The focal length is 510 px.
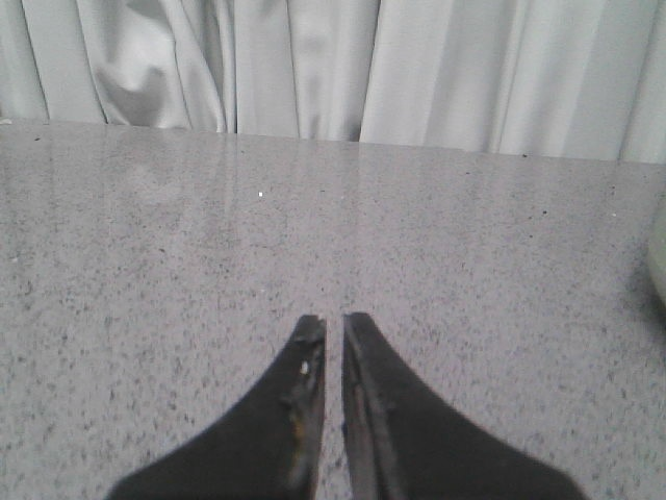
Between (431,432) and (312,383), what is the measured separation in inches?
0.87

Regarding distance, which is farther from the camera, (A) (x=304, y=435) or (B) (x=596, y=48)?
(B) (x=596, y=48)

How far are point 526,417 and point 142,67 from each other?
0.559 metres

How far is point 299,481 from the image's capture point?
5.4cm

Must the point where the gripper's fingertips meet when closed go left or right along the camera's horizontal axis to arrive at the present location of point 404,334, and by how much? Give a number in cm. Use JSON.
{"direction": "right", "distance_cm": 3.9}

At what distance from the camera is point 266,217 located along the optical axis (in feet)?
1.366

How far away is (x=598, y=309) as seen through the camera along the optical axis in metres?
0.321

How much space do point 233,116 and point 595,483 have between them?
55.1 cm

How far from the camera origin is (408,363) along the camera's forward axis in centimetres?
26.0

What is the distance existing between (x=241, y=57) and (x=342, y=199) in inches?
9.94

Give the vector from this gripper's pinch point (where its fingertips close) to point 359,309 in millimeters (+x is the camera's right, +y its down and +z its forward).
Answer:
(16, 14, 185)

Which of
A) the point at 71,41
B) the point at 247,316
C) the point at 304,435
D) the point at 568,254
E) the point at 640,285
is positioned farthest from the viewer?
the point at 71,41

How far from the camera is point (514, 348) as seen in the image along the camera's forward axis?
0.910 feet

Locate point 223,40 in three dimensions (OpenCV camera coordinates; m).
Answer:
(-0.130, -0.222, 0.608)

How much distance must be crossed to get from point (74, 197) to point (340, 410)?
0.309 metres

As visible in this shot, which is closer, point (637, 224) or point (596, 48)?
point (637, 224)

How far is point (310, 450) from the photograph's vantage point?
64 millimetres

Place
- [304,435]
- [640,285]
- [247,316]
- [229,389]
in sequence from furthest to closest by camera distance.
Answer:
[640,285], [247,316], [229,389], [304,435]

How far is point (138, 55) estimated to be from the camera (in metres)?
0.606

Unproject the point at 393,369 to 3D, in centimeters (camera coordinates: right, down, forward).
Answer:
(1.0, 2.3, 8.6)

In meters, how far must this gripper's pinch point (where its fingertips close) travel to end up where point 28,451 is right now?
0.148

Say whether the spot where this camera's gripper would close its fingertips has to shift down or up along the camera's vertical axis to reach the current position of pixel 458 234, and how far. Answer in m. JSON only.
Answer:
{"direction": "up", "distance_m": 0.028}

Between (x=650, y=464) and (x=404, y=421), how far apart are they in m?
0.199

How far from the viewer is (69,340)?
25.7cm

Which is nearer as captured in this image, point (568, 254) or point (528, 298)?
point (528, 298)

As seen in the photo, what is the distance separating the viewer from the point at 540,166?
24.05 inches

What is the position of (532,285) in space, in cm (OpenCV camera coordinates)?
(13.2, 3.8, 34.3)
